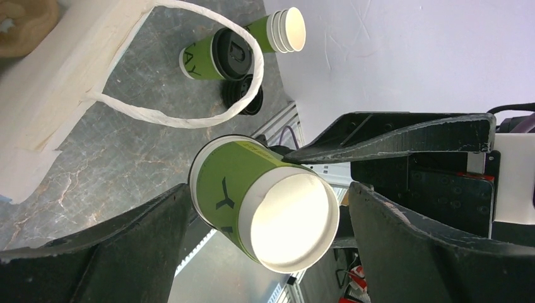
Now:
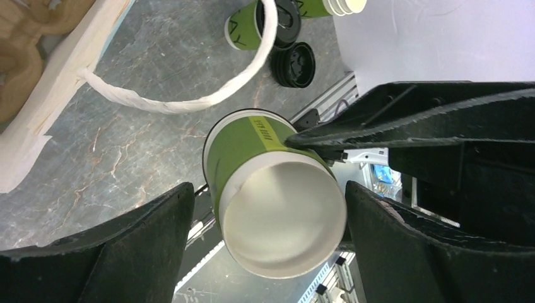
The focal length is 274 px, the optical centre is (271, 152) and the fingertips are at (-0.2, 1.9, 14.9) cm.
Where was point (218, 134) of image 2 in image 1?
[209, 157]
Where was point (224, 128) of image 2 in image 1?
[215, 151]
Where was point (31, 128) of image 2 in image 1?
[27, 146]
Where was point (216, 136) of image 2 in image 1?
[206, 158]
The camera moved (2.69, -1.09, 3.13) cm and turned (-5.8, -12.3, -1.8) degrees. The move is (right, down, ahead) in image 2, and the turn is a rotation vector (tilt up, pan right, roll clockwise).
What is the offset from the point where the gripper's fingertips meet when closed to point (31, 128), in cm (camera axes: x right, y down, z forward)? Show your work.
In image 1: (27, 146)
Lens distortion: small
Without the rotation = (27, 146) rotated by (5.8, 12.3, 1.8) degrees = (116, 115)
Disparity in x = 116 - 31 = 85 px
Pixels from centre = 116 - 271 = -155 px
Depth = (focal length * move right - pixels from centre * move ahead) / disparity = (274 * 2.69 - (-155) * 3.13) / 85 = (737.06 - (-485.15)) / 85 = 1222.21 / 85 = 14.4 cm
Right of the camera ~ -12.8 cm
Down from the camera ~ -1.3 cm
From the fingertips = (right, down, depth) - fingertips = (-12.8, -1.3, 14.4) - (-0.2, 1.9, 14.9) = (-12.6, -3.2, -0.5) cm
If I closed now, would that point be between the fingertips? no
